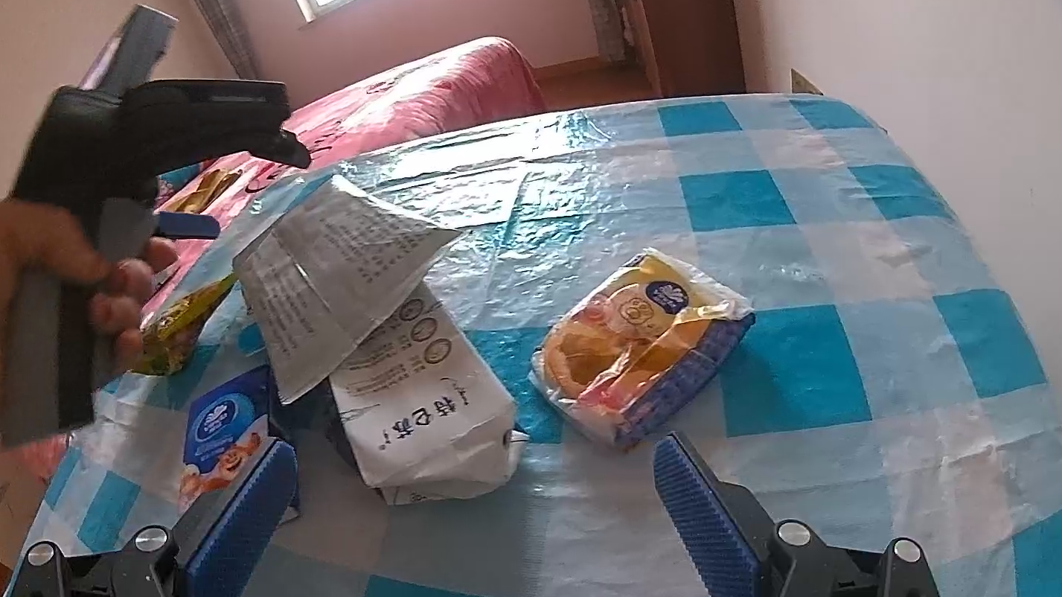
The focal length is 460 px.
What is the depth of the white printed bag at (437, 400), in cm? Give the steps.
True span ~ 5.4 cm
Opposite edges: (356, 462), (487, 364)
Span in the image = sqrt((487 - 356)**2 + (462 - 364)**2) = 164 px
Distance from the camera = focal length * true span / span in the image = 460 * 5.4 / 164 = 15.1 cm
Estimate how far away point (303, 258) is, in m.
0.201
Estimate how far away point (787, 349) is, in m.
0.143
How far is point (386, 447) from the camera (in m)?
0.139
